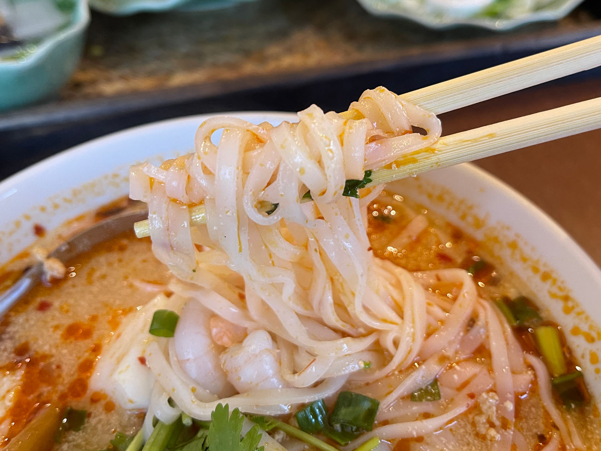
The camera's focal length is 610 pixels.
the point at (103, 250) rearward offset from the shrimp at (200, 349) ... 49 millimeters.
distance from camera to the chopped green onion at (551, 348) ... 212 millimeters.
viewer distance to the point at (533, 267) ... 226 millimeters.
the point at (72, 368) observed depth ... 218 millimeters.
